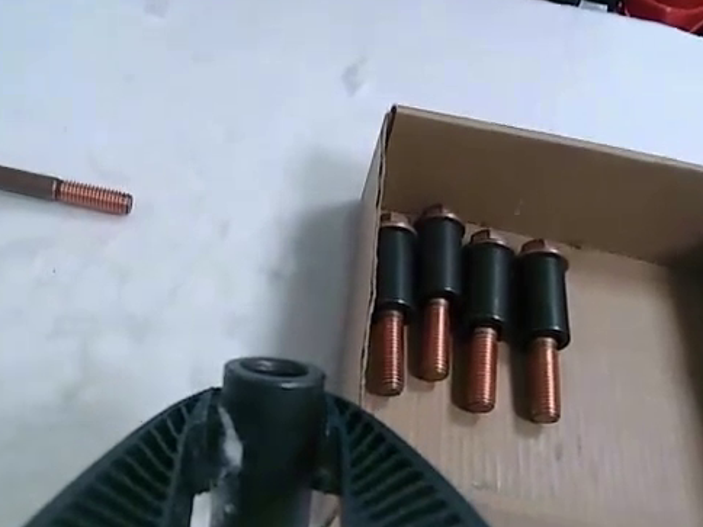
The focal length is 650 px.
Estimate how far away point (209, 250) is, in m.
0.256
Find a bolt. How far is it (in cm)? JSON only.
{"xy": [31, 185], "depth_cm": 25.5}
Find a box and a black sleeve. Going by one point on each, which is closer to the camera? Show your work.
Box: at (632, 205), depth ≈ 25.9 cm
Black sleeve: at (267, 458), depth ≈ 12.3 cm
Depths: 12.3 < 25.9
Answer: black sleeve
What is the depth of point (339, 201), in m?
0.281
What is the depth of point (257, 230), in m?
0.266
